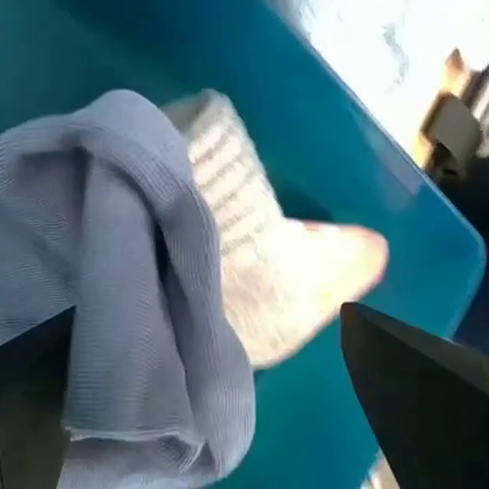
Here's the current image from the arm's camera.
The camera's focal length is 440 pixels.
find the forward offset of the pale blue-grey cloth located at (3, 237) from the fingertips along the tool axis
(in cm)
1.9 cm
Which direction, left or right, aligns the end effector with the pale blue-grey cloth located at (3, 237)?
Left
